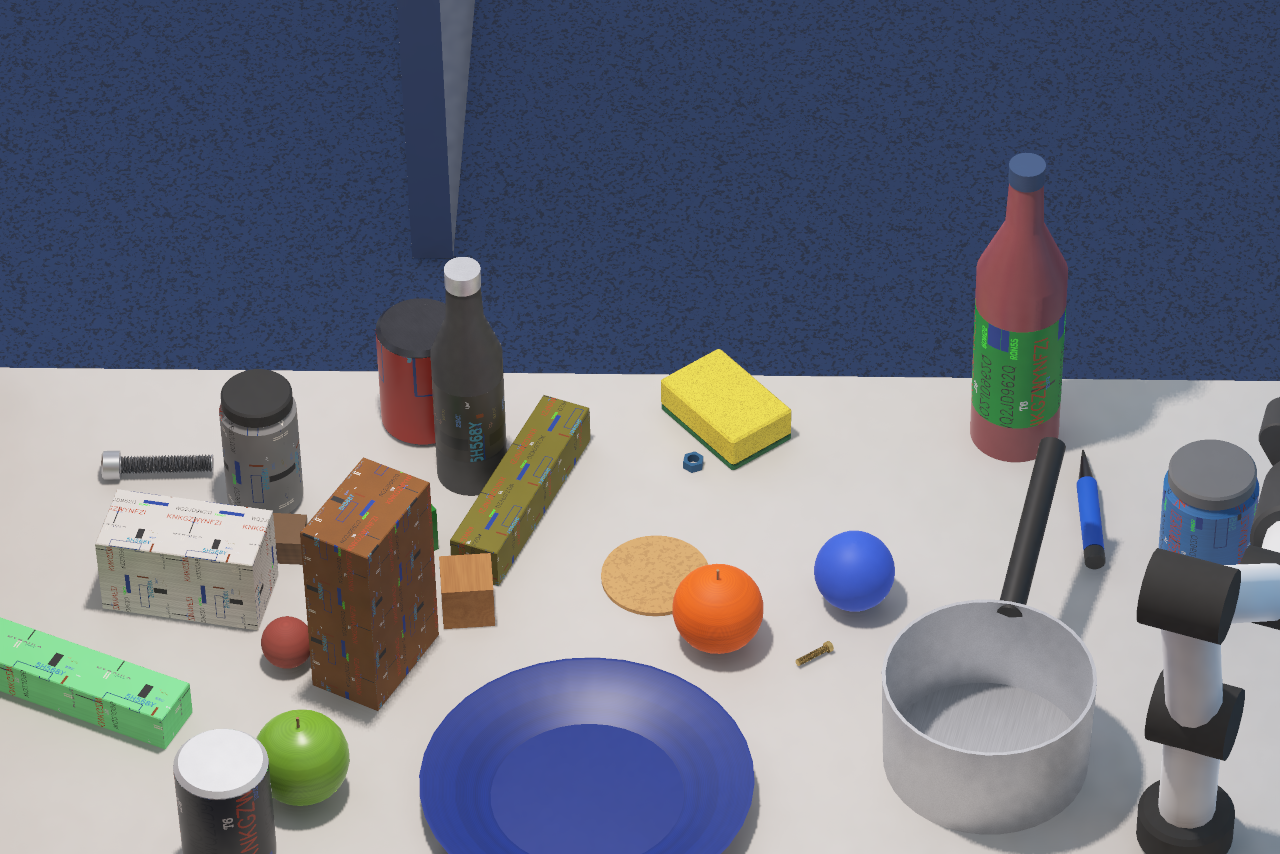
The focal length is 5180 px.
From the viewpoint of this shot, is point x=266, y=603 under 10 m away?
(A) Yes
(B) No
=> (A) Yes
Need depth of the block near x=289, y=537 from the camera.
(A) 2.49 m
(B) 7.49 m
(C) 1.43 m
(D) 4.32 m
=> (D) 4.32 m
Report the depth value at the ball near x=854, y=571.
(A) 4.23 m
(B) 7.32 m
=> (A) 4.23 m
